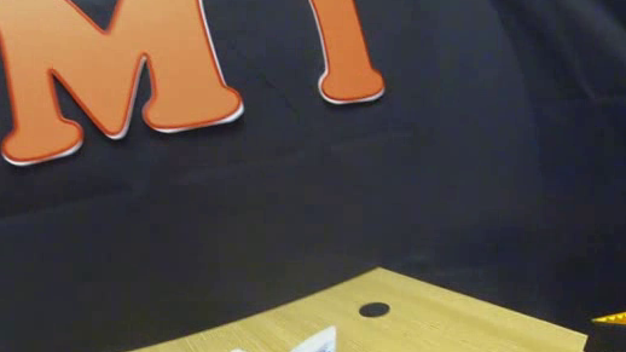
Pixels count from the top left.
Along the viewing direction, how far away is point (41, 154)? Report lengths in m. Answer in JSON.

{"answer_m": 0.450}

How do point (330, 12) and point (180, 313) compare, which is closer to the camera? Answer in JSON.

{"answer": "point (180, 313)"}

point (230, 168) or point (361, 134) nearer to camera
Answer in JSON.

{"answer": "point (230, 168)"}

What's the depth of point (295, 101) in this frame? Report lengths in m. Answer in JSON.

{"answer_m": 0.693}

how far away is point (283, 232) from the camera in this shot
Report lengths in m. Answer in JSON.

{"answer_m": 0.677}

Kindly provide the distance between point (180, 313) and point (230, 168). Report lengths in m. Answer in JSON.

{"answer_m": 0.288}

